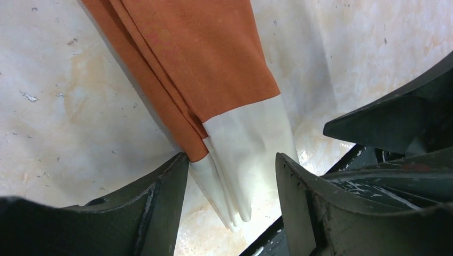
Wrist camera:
How far must I translate sideways so my jaws align with the orange cloth at 186,44? Left: 2.6 centimeters
Give the along-axis distance from the fingertip plane to the orange cloth at 186,44. 4.3 centimeters
